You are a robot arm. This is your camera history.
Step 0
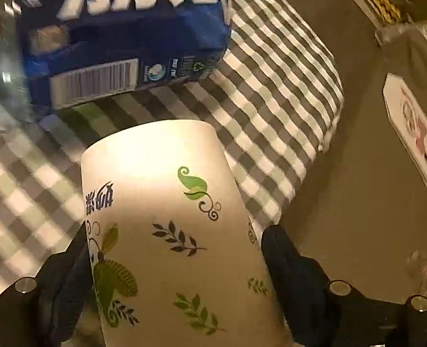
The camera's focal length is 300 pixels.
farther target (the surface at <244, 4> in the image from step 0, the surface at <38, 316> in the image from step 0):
The surface at <244, 4> in the image from step 0.
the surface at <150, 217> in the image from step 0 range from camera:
7.8 cm.
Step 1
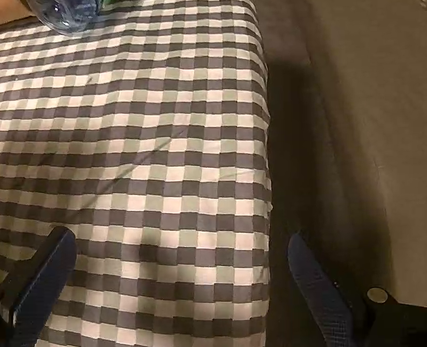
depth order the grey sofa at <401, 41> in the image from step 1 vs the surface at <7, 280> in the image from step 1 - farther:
The grey sofa at <401, 41> in the image from step 1.
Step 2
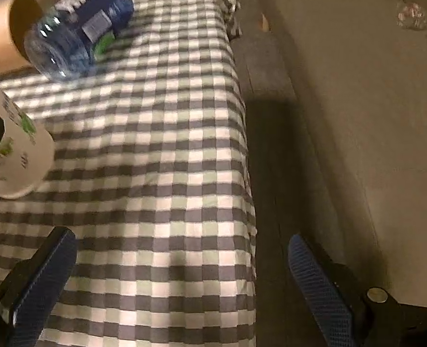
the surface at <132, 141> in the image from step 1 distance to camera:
18.0 cm.
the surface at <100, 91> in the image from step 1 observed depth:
19.6 cm.
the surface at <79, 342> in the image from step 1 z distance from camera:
13.5 cm.
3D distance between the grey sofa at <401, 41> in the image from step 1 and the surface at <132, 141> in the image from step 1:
60.0 cm.
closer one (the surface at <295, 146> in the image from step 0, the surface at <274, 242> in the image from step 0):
The surface at <274, 242> in the image from step 0.
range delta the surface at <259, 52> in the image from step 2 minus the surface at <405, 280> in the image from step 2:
68.3 cm.
